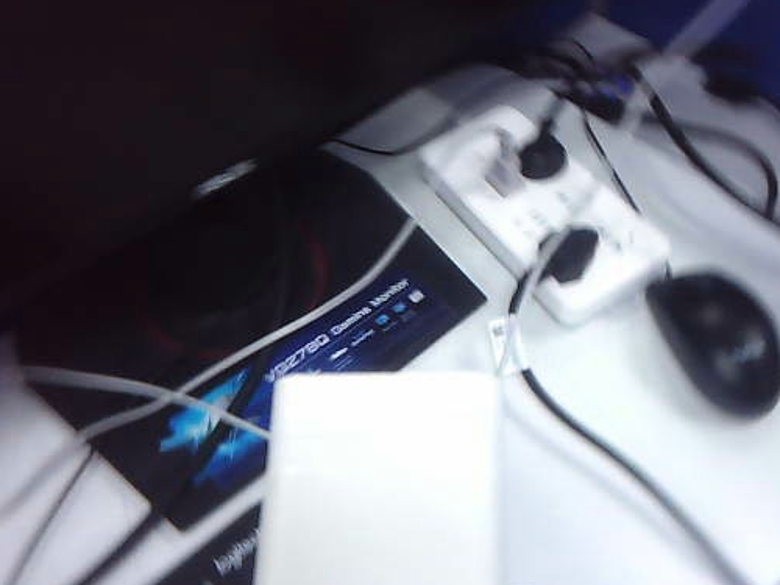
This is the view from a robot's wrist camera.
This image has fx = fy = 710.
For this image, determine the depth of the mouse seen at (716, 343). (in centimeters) 42.3 centimeters
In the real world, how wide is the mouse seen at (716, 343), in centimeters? 6.2 centimeters
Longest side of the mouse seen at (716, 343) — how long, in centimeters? 9.8 centimeters
